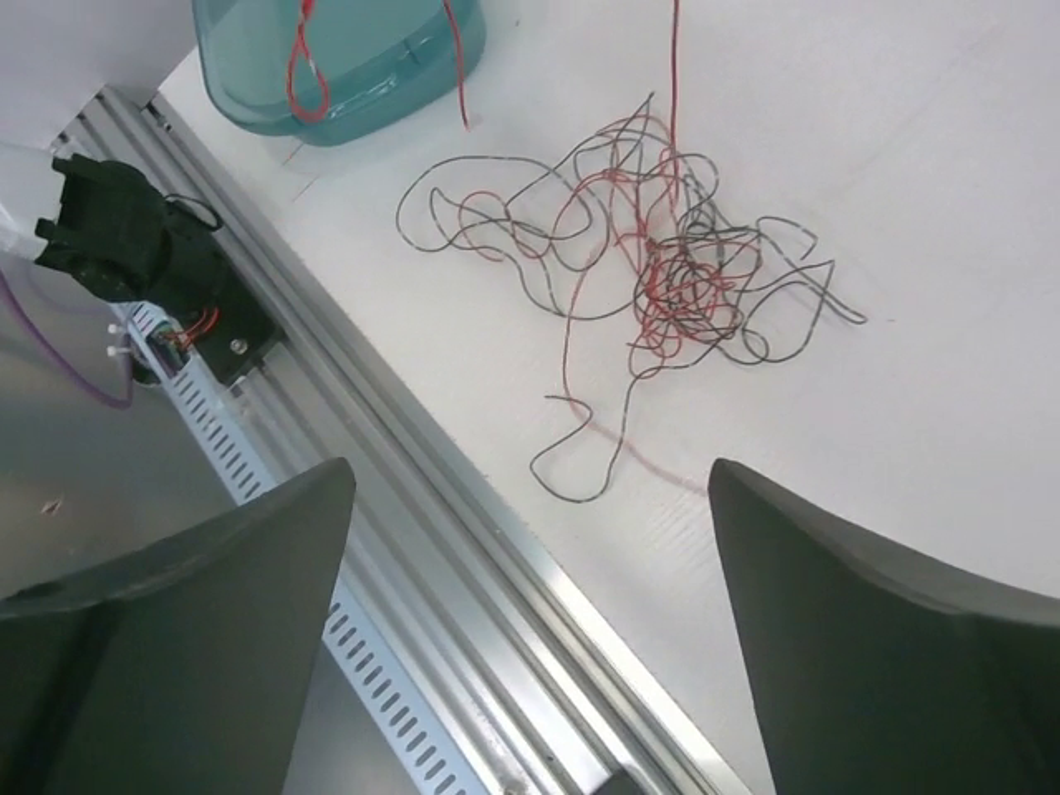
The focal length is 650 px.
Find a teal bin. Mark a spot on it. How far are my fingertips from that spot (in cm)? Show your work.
Where the fingertips would meet: at (525, 482), depth ≈ 14.9 cm
Teal bin: at (385, 53), depth ≈ 46.7 cm
Forward = object depth − fingertip depth = 46.7 − 14.9 = 31.8 cm
Right of the fingertips ≈ -10.6 cm
Down from the fingertips ≈ -27.4 cm
Distance = √(forward² + right² + down²) = √(31.8² + (-10.6)² + (-27.4)²) = 43.3 cm
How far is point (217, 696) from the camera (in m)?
0.09
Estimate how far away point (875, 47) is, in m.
0.44
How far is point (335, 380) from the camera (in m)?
0.51
